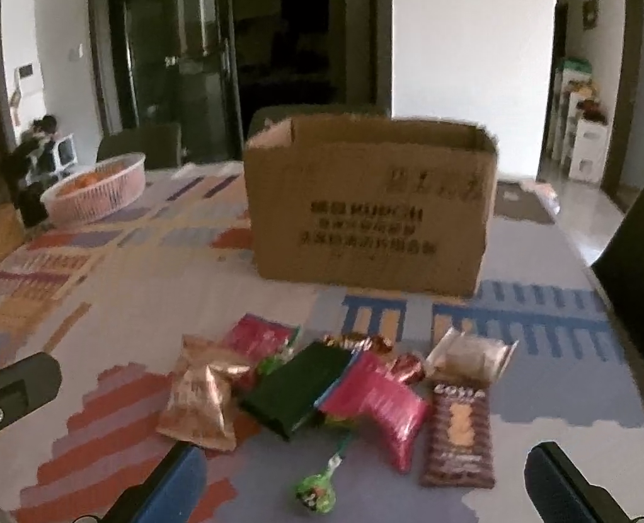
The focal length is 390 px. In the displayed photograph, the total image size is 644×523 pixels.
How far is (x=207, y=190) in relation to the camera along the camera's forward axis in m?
0.74

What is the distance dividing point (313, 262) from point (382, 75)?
1.26 metres

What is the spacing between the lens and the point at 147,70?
177.7 centimetres

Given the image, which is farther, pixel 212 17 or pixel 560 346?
pixel 212 17

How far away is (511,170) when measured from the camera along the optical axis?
56.35 inches

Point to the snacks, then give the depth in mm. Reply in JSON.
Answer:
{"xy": [336, 392], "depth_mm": 241}

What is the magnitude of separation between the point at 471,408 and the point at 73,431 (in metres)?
0.33

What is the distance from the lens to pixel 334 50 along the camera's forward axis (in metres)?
1.62

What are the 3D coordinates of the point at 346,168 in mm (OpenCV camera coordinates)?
(20, -82, 337)

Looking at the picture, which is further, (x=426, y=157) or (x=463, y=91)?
(x=463, y=91)

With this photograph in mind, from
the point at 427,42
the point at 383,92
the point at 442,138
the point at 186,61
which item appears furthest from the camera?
the point at 186,61

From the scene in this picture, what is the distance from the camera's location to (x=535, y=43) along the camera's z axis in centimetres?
114.3

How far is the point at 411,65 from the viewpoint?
1.34 m

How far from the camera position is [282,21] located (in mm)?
1576

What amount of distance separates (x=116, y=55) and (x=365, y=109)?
66.75 inches

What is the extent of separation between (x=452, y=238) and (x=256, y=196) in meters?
0.19

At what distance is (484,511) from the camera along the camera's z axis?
18.6 centimetres

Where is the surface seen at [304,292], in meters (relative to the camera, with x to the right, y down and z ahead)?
(-0.018, 0.032, 0.404)
